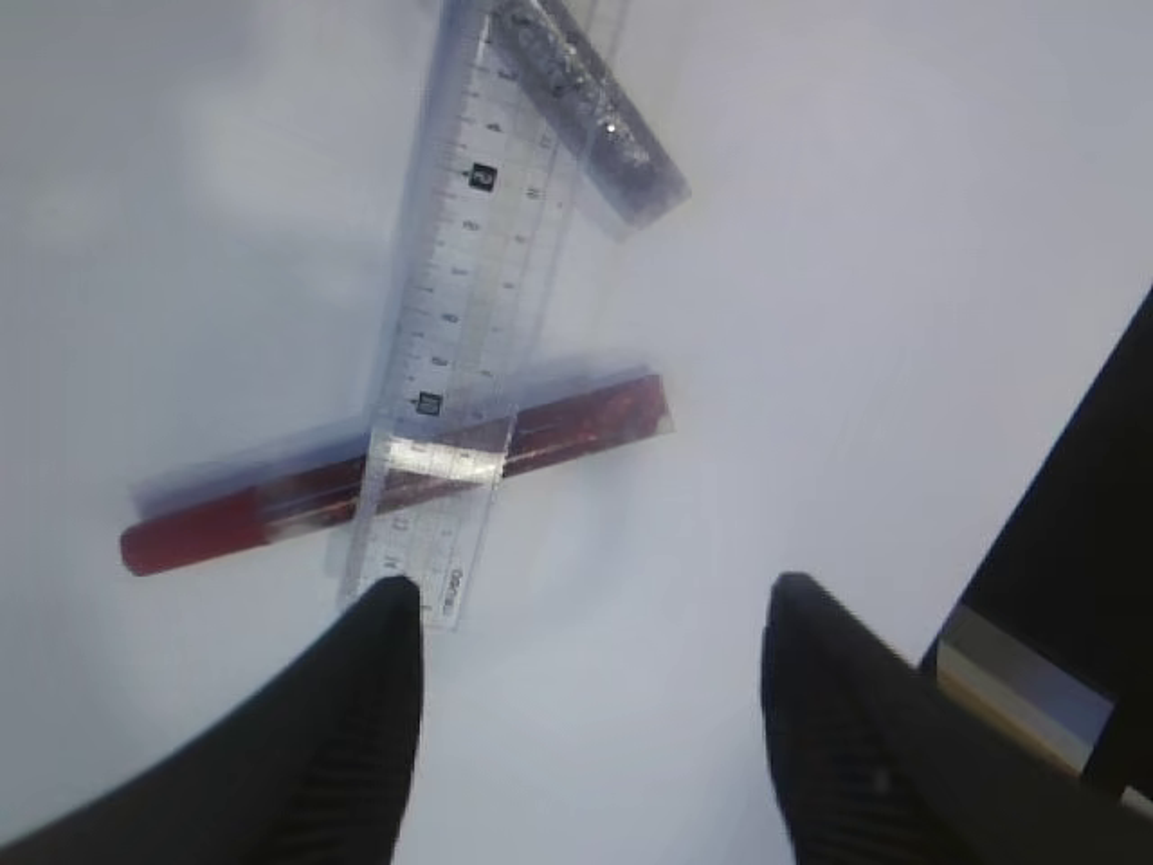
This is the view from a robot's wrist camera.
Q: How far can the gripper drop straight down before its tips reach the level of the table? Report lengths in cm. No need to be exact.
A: 10 cm
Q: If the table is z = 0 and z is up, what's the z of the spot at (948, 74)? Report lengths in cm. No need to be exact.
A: 0 cm
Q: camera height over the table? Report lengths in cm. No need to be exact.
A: 20 cm
